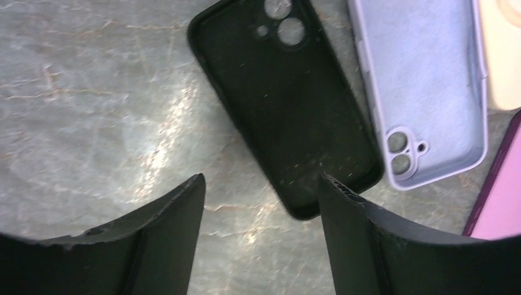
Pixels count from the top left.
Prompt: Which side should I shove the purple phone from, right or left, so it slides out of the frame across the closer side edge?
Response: left

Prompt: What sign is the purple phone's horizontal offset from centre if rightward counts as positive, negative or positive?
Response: positive

